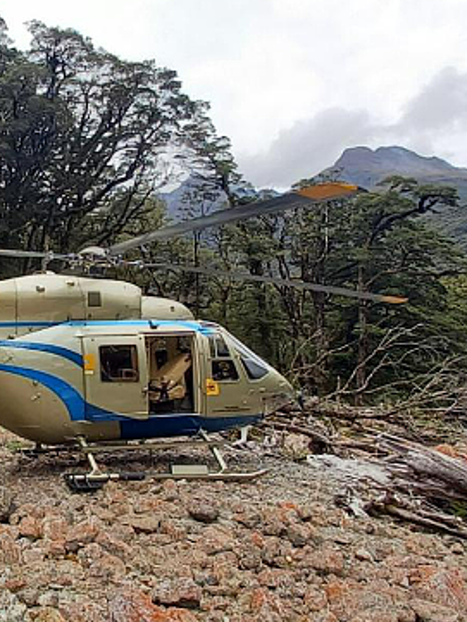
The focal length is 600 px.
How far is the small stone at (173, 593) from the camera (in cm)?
389.5
